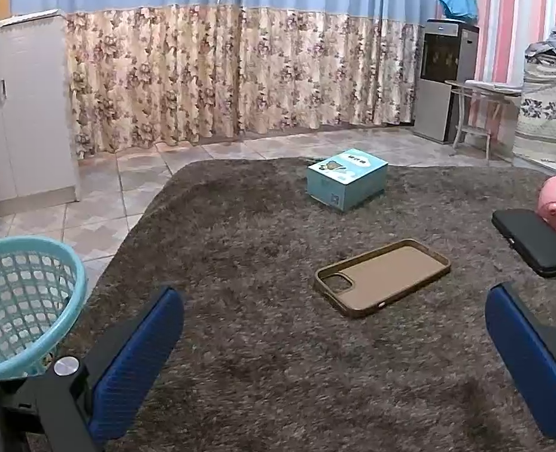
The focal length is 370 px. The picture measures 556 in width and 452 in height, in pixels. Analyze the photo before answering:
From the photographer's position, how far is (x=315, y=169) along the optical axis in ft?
1.71

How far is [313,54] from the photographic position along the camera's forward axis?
253.0cm

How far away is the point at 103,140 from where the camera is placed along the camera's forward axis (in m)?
2.17

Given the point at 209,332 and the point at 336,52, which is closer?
the point at 209,332

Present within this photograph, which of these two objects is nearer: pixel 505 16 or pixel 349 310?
pixel 349 310

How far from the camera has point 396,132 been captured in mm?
2951

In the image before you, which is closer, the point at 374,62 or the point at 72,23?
the point at 72,23

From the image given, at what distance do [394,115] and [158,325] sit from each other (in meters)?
3.24

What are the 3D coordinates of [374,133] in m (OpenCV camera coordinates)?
(0.778, -0.749, 2.881)

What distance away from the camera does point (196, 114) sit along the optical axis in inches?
93.35

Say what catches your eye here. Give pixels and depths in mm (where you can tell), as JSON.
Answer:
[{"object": "tan phone case", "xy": [383, 277], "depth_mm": 379}, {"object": "teal cardboard box", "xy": [348, 178], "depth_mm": 499}, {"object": "black flat case", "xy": [537, 241], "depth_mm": 397}, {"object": "water dispenser", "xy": [443, 79]}, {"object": "brown shag rug", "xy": [273, 404], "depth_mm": 248}]

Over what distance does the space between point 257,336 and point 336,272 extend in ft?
0.40

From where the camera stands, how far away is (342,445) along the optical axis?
8.42 inches

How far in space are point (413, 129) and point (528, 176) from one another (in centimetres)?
262.2

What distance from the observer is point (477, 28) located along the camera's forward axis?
2.40 metres

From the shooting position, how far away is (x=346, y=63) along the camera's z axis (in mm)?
2659

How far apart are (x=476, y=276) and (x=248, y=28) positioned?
2.36 meters

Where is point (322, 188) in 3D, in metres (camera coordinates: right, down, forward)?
(0.063, -0.053, 0.520)
